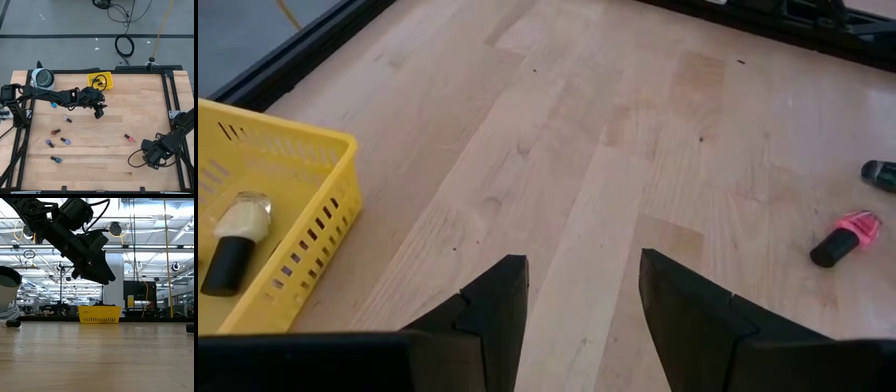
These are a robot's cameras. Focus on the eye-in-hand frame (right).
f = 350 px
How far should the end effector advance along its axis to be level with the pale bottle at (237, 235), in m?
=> Around 0.084 metres.
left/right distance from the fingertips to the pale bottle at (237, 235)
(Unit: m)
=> 0.190 metres to the left.
